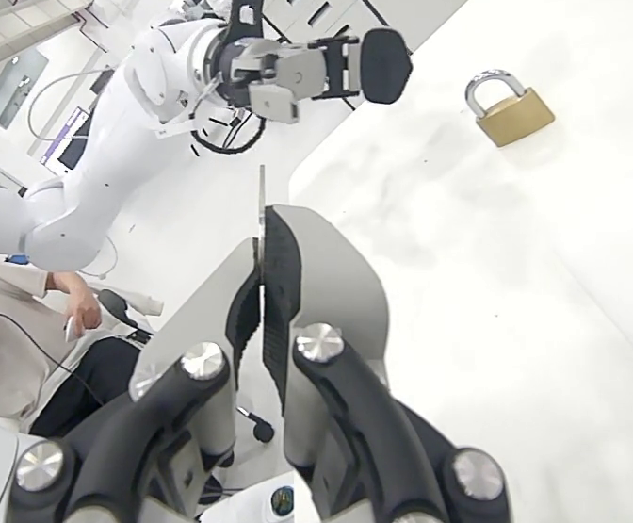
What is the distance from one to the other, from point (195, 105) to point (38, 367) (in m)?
1.103

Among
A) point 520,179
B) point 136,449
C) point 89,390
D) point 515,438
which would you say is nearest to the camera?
point 136,449

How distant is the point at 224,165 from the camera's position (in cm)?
368.7

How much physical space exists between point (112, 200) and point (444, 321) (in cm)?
43.2

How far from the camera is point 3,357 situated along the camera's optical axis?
45.31 inches

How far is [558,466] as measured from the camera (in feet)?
0.769

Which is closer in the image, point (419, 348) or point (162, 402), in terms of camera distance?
point (162, 402)

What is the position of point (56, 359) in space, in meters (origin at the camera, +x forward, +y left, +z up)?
(1.251, 0.758, -0.296)

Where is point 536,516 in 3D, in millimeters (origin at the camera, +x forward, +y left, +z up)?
(228, -103, -119)

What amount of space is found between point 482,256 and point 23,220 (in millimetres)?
541

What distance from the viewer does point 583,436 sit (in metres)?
0.234

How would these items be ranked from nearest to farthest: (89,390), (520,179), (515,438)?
(515,438) < (520,179) < (89,390)

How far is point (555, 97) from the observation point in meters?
0.376

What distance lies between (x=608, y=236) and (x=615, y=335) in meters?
0.063

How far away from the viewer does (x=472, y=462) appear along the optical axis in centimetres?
8.6

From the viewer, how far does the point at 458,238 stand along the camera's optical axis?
37.1cm

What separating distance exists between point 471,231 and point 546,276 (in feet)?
0.252

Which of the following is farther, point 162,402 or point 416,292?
point 416,292

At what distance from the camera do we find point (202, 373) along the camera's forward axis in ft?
0.299

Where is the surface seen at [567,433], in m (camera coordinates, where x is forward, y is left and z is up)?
(0.240, -0.122, -0.083)

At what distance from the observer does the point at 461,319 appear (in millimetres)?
324

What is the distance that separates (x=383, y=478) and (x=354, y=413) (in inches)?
0.53

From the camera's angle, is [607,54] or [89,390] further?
[89,390]
